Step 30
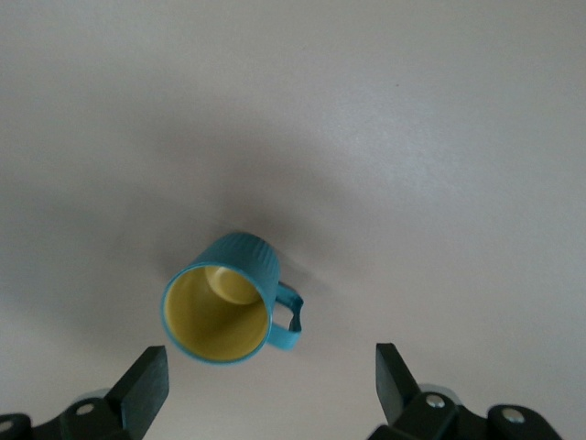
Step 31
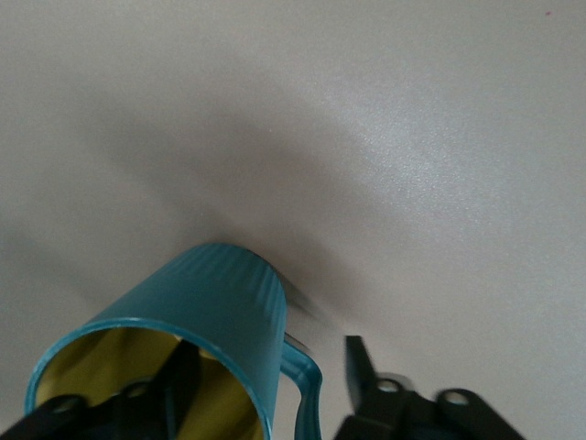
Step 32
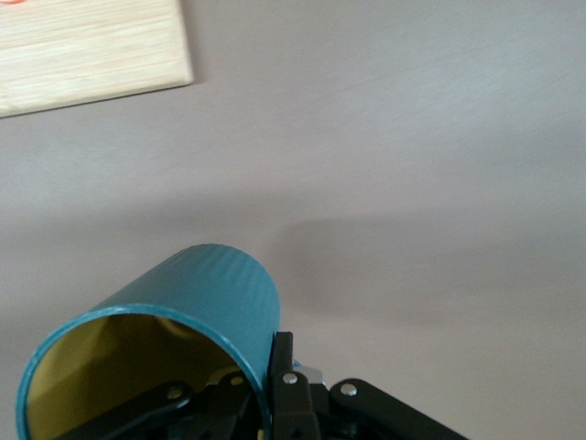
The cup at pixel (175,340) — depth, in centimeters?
20.2

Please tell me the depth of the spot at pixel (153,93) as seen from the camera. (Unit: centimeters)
25.8

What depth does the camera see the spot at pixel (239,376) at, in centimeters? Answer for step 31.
10.7

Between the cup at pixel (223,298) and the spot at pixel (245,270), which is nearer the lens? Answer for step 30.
spot at pixel (245,270)

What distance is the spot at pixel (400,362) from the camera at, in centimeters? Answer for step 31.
20.2

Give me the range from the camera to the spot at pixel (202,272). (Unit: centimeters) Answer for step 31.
14.9

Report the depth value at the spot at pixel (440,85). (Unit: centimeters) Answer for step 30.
29.4

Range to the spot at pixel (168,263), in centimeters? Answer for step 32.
15.6

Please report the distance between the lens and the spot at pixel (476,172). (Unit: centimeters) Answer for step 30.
30.8

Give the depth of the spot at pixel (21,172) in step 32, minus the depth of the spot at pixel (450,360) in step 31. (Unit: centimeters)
7.7

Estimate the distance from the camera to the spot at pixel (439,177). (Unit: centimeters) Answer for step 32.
25.8

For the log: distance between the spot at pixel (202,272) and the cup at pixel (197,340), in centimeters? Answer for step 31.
4.6

